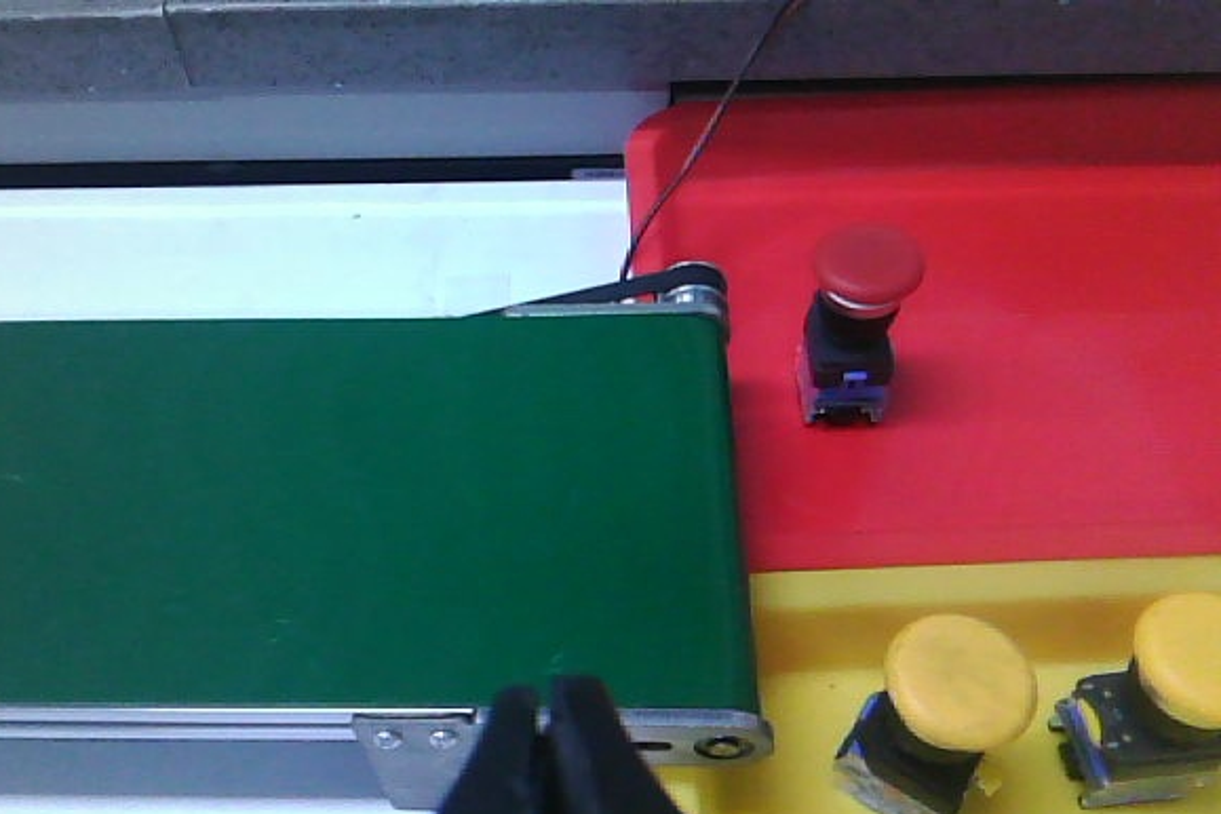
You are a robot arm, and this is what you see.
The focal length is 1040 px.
> To line the red button at (871, 264) up horizontally with the yellow cap at (1175, 644) in the image, which way should it slide, right or left?
right
> If someone behind the camera can't find the red button at (871, 264), should I say check to the left or right of the yellow cap at (1175, 644)?
left
> In photo terms, if a rope tied to the red tray at (1049, 431) is pulled leftwards, does the red tray at (1049, 431) move toward the centre or away from the centre?
toward the centre
> If the red tray at (1049, 431) gets towed away from the middle of the image, which side goes last, right or left?
left
